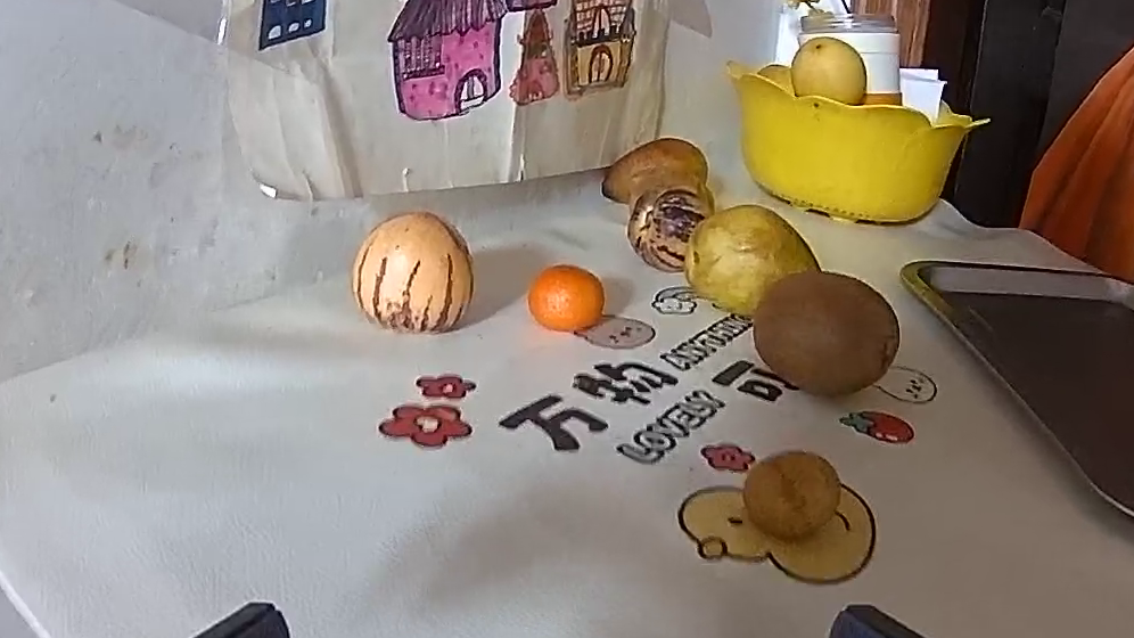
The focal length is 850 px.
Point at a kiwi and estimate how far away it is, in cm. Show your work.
Pixel: (826, 329)
Edges: (826, 272), (826, 395)
Span in the image = 395 − 272 = 123 px
Actual span ≈ 5.1 cm
Distance from the camera = focal length × actual span / span in the image = 850 × 5.1 / 123 = 35.2 cm
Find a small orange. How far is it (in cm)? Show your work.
Pixel: (566, 299)
Edges: (527, 298), (605, 298)
Span in the image = 605 − 527 = 78 px
Actual span ≈ 3.4 cm
Distance from the camera = focal length × actual span / span in the image = 850 × 3.4 / 78 = 37.1 cm
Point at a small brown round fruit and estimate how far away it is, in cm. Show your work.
Pixel: (794, 493)
Edges: (792, 451), (792, 540)
Span in the image = 540 − 451 = 89 px
Actual span ≈ 2.7 cm
Distance from the camera = focal length × actual span / span in the image = 850 × 2.7 / 89 = 25.8 cm
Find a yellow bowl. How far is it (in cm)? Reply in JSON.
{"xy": [877, 164], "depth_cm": 56.8}
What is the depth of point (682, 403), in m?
0.325
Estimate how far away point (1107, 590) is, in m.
0.234
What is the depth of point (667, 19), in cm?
57.6
